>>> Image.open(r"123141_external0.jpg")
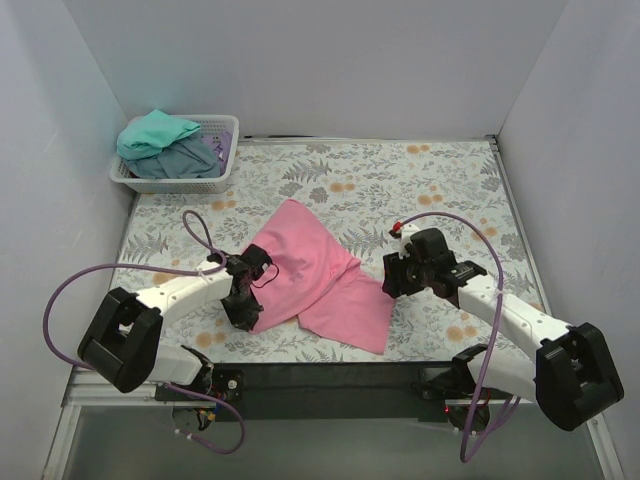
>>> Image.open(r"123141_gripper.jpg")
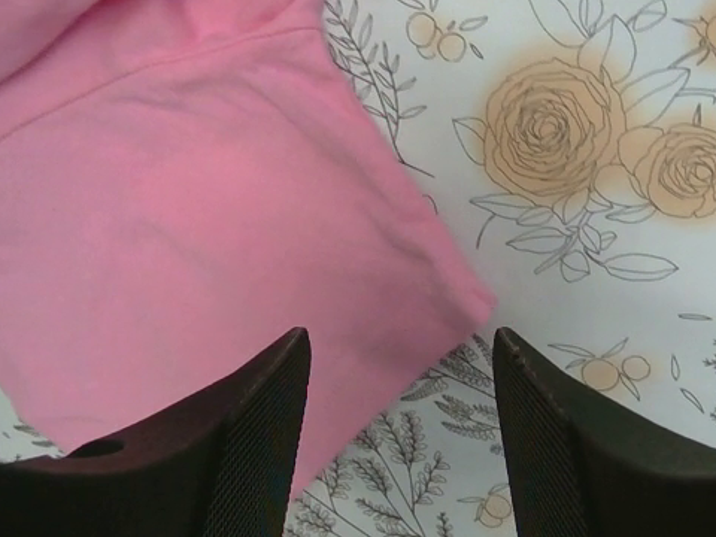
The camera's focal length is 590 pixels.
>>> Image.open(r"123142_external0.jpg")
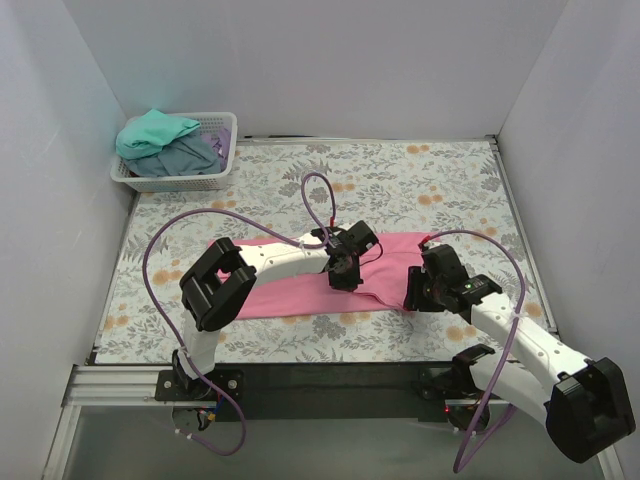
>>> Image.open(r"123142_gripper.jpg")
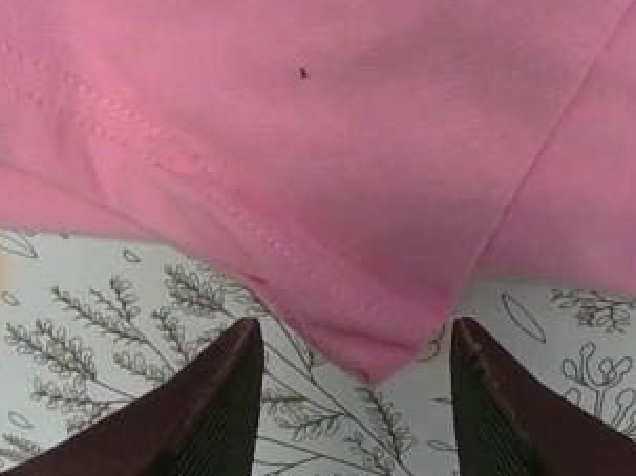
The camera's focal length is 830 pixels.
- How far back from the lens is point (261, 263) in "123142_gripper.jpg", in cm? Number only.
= 17.1
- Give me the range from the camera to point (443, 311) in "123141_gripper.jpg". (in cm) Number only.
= 18.8
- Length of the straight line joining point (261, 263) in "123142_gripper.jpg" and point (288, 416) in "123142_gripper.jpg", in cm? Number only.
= 4.6
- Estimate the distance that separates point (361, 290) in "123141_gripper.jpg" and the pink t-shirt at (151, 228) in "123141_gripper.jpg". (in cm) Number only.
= 8.0
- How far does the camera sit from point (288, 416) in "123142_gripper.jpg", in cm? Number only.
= 19.8
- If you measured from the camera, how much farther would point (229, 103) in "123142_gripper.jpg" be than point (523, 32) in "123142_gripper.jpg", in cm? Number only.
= 2.2
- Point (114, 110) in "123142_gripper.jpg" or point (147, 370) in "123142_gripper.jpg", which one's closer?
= point (114, 110) in "123142_gripper.jpg"
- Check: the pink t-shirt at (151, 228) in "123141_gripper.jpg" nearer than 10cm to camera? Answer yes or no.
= no
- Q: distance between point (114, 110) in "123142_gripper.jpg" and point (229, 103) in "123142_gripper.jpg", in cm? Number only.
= 2.5
